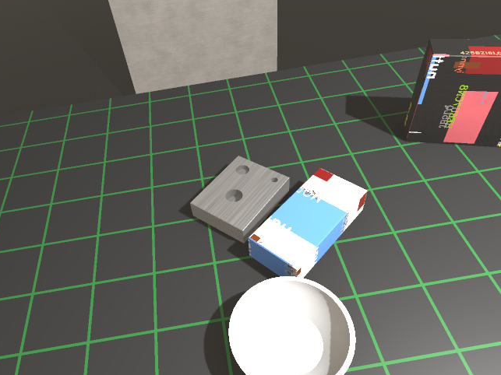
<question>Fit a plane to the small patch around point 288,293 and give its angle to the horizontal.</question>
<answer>About 53°.</answer>
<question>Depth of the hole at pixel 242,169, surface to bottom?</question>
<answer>About 0.5 cm.</answer>
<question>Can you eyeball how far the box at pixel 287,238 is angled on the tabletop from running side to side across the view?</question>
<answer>About 50°.</answer>
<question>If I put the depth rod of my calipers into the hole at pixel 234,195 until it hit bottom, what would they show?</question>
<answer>About 1.0 cm.</answer>
